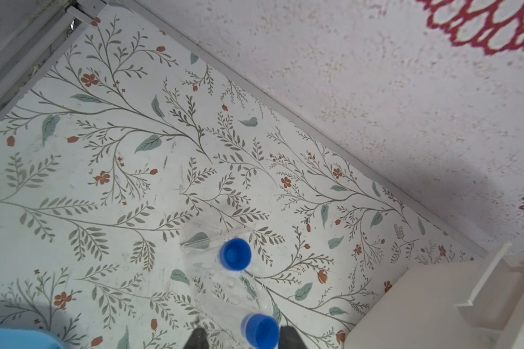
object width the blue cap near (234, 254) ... 0.016 m
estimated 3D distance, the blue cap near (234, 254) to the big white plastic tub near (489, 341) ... 0.221 m
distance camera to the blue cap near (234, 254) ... 0.131 m
